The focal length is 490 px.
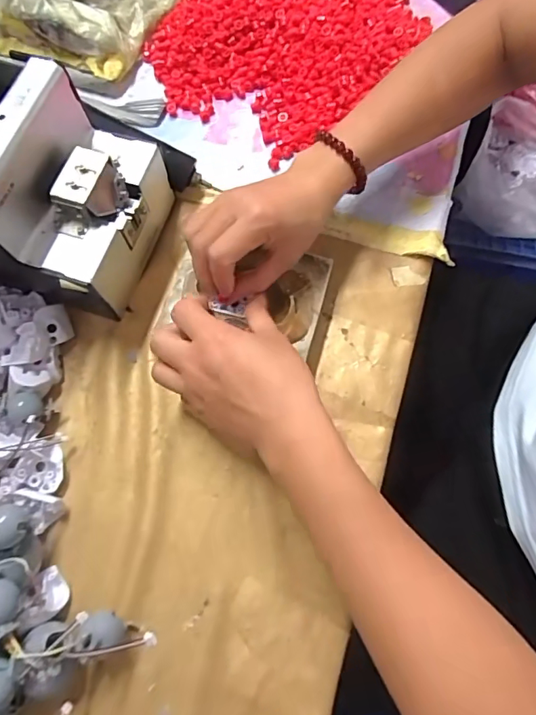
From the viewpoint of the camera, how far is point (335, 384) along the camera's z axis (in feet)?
1.25

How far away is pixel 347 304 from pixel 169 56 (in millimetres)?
319

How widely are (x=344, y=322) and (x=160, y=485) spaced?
183mm

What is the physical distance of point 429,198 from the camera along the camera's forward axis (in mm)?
418

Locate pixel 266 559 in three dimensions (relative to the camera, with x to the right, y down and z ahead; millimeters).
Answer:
(-2, 129, 353)

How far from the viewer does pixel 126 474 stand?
367 millimetres

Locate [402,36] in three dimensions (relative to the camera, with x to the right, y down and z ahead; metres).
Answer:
(0.139, -0.333, 0.463)

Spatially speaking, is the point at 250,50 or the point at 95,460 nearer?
the point at 95,460

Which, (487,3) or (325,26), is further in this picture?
(325,26)

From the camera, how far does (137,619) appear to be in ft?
1.12

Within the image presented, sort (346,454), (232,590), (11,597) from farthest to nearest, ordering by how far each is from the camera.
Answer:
(232,590) > (11,597) > (346,454)

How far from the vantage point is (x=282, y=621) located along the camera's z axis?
343 mm

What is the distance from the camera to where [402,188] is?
0.42 meters

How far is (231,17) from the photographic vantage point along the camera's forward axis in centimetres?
45.0

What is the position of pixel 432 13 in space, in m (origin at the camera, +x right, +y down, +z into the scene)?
(0.179, -0.374, 0.483)

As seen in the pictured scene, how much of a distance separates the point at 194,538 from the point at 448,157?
1.241 feet

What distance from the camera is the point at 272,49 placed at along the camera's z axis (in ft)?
1.47

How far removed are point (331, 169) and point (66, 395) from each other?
268 mm

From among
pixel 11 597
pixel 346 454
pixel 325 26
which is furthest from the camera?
pixel 325 26

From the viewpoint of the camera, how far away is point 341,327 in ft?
1.28

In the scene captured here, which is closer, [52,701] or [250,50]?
[52,701]

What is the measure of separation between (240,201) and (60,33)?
0.31 meters

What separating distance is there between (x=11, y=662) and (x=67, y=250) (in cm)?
24.4
